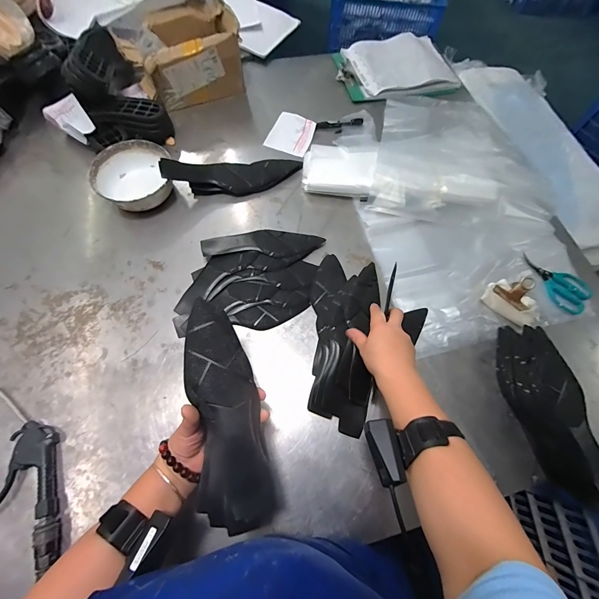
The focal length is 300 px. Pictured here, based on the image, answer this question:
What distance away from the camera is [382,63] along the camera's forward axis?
788mm

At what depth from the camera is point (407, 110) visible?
0.742 meters

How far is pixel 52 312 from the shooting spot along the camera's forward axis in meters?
0.544

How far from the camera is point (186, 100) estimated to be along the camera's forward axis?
0.735 metres

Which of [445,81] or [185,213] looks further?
[445,81]

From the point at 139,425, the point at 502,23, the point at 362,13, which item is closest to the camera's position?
the point at 139,425

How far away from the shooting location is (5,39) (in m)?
0.686

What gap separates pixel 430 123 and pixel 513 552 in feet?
2.578

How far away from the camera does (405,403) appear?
0.383 m

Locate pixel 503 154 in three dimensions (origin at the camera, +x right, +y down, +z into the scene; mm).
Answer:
(452, -321, 674)

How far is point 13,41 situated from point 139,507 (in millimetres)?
1017

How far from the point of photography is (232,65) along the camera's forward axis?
0.695m

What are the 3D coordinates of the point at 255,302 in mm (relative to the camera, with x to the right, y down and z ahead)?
(-80, 5, 552)

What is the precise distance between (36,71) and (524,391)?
107.9 cm

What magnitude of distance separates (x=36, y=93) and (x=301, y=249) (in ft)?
2.262

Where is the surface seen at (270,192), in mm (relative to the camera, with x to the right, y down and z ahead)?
(-63, -229, 651)

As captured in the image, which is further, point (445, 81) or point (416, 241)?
point (445, 81)

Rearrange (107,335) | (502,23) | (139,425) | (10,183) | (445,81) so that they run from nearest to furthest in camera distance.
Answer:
(139,425), (107,335), (10,183), (445,81), (502,23)

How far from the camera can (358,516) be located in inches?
17.61

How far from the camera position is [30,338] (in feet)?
1.729

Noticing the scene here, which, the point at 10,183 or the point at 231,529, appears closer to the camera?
the point at 231,529

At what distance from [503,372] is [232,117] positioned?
79.4 cm

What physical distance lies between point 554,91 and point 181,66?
189.2 cm
